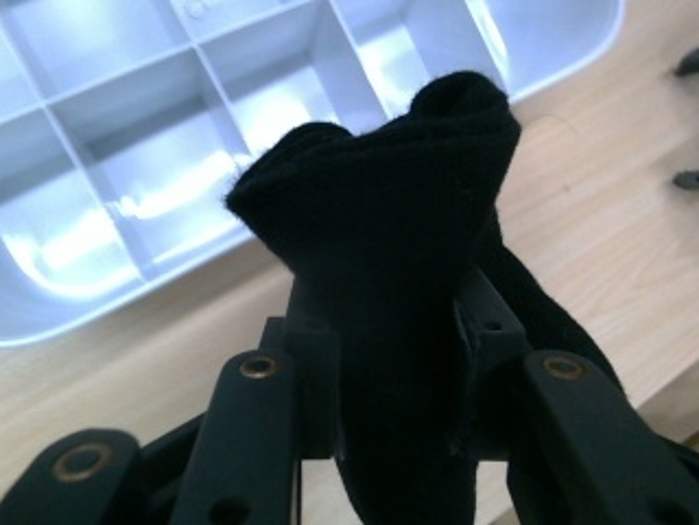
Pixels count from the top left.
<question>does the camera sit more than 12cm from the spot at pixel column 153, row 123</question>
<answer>yep</answer>
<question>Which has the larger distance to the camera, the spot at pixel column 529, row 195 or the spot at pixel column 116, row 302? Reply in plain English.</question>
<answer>Farther: the spot at pixel column 529, row 195</answer>
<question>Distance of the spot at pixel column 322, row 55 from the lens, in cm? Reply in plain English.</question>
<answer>It's roughly 23.9cm from the lens.</answer>
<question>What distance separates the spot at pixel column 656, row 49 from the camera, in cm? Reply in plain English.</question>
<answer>That's 32.9cm.</answer>
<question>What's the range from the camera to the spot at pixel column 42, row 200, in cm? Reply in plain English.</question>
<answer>Roughly 21.8cm from the viewpoint.</answer>
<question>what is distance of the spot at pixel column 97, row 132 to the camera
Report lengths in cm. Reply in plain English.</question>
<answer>I'd say 21.7cm.</answer>
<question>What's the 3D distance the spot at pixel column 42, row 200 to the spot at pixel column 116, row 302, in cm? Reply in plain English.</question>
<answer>About 9.6cm.</answer>
